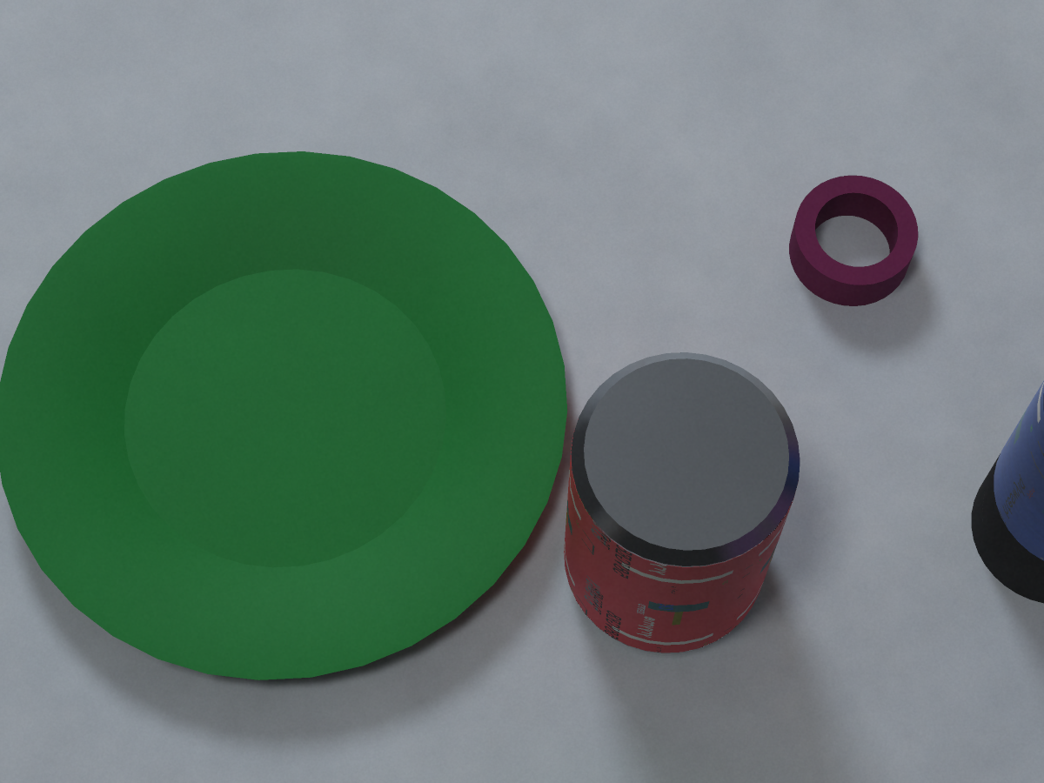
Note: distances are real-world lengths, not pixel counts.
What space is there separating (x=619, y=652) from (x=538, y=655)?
0.029 metres

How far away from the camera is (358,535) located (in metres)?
0.766

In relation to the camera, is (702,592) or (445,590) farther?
(445,590)

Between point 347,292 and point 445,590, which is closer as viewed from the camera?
point 445,590

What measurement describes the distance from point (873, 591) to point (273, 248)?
0.867 feet

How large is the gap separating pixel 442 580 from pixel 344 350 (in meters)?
0.103

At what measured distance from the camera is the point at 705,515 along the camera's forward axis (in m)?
0.658

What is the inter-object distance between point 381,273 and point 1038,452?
0.870ft

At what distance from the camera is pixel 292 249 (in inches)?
31.84

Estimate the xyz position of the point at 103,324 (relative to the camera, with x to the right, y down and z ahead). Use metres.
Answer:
(-0.160, -0.025, 0.792)

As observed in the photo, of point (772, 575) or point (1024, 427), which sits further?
point (772, 575)

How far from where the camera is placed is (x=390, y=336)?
0.798 meters

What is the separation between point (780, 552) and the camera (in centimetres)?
76.9

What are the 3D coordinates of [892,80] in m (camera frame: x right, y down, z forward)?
(0.151, -0.127, 0.847)

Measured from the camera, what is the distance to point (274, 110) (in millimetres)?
841

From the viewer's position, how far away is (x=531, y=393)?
2.552 feet

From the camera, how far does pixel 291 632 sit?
743 millimetres
